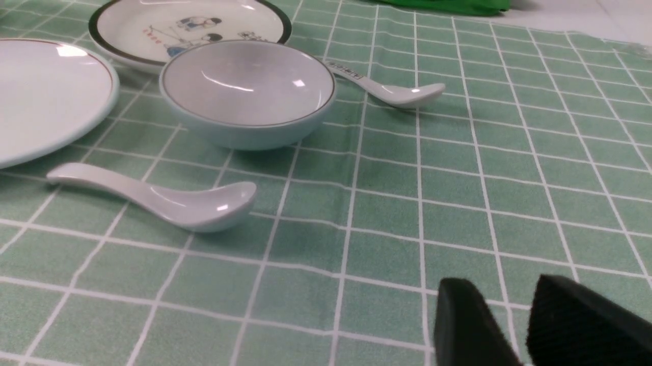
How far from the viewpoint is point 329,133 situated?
0.382m

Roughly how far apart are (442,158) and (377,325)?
16.9 centimetres

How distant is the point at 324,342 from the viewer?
9.54 inches

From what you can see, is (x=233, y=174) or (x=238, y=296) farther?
(x=233, y=174)

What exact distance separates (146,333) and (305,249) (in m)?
0.100

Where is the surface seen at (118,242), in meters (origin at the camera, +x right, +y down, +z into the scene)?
(-0.129, 0.030, 0.277)

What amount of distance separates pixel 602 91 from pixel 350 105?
0.280 m

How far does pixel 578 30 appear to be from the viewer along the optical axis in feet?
2.004

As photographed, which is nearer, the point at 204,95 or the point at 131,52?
the point at 204,95

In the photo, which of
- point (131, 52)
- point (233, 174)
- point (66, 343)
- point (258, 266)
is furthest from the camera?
point (131, 52)

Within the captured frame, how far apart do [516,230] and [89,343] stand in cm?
26.8

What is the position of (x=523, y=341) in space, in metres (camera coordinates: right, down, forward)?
(0.104, 0.083, 0.256)

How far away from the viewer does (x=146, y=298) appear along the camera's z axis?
251 millimetres

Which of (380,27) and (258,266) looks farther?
(380,27)

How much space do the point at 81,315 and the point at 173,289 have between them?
0.046m

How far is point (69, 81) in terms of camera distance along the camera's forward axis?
15.10 inches

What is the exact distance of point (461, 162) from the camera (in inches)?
14.67

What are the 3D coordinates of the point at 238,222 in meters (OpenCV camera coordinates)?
(-0.059, 0.019, 0.282)

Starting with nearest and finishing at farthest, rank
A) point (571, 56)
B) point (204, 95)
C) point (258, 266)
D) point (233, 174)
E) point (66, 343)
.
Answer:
point (66, 343), point (258, 266), point (233, 174), point (204, 95), point (571, 56)

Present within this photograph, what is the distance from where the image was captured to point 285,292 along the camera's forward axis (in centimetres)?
26.3

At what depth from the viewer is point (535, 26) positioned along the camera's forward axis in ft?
1.982

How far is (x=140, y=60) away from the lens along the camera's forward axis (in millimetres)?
397

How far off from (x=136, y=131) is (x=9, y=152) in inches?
3.28
